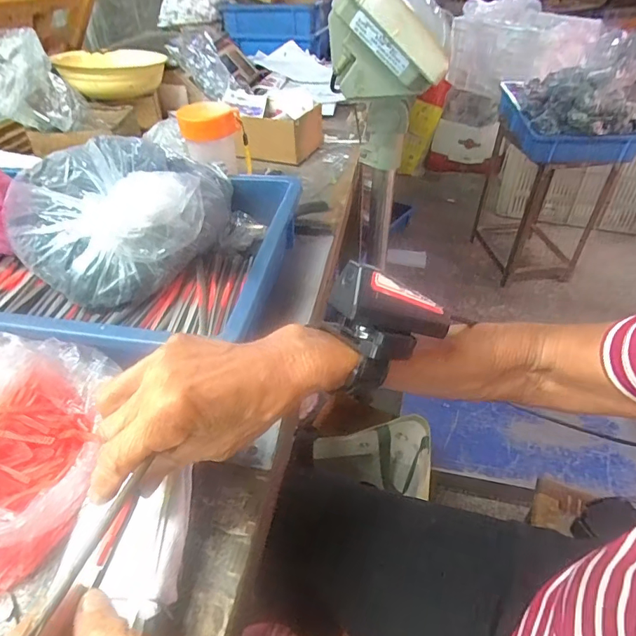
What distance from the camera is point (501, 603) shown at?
35.7cm

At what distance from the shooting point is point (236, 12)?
134.7 cm

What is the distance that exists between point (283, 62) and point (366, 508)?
3.974 feet

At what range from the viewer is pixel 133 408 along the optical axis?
0.230m

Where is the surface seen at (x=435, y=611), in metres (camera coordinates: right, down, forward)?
(0.100, 0.249, 0.370)

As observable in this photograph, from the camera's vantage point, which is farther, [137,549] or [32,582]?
[32,582]

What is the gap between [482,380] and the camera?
12.38 inches

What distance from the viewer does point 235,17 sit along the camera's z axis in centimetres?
133.9

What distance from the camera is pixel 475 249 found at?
1750 millimetres

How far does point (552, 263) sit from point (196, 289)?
1.502m

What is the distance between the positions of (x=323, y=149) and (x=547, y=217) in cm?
133.1

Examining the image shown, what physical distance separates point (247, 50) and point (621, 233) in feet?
4.946

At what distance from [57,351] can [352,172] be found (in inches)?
20.84

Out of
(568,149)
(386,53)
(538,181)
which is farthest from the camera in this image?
(538,181)

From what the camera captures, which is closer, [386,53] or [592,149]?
[386,53]

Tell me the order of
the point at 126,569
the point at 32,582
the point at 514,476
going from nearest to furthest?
1. the point at 126,569
2. the point at 32,582
3. the point at 514,476

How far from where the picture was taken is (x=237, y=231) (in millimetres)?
488

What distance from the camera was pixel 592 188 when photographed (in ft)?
5.540

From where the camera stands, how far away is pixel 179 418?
21.2 centimetres

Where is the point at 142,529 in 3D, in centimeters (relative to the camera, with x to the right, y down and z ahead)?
(-10.4, 12.5, 26.0)

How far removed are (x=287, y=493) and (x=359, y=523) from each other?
0.254ft

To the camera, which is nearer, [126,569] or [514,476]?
[126,569]

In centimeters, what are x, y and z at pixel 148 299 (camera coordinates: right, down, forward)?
(-14.9, -1.6, 39.2)
